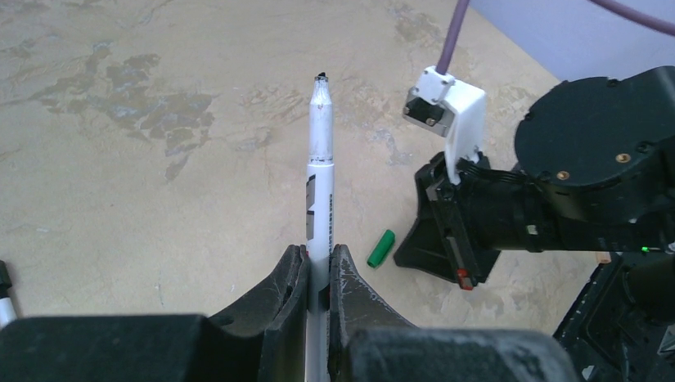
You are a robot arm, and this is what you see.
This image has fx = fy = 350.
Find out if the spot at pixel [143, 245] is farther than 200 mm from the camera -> yes
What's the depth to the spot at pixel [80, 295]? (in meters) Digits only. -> 0.283
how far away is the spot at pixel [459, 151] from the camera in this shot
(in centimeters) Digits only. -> 24.5
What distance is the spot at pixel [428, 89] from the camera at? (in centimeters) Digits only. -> 23.4
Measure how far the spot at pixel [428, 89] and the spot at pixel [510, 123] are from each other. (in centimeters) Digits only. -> 31.8
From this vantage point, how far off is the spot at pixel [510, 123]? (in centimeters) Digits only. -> 49.3
